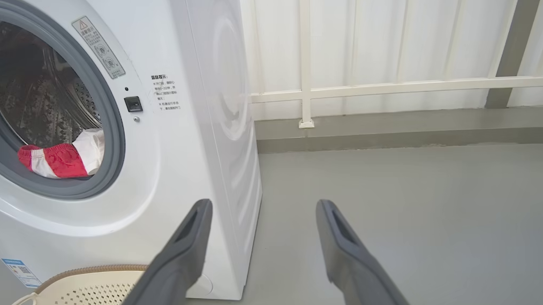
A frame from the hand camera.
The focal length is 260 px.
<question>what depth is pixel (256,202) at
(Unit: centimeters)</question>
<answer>Its depth is about 76.2 cm.</answer>
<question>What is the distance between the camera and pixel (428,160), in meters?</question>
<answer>Looks like 1.001 m.</answer>
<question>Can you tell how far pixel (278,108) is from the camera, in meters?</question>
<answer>It's roughly 1.210 m from the lens.</answer>
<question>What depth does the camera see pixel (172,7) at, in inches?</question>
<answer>Depth: 11.5 in.</answer>
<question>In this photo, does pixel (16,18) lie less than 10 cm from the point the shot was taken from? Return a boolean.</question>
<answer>False</answer>
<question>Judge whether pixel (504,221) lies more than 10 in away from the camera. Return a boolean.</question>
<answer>True</answer>
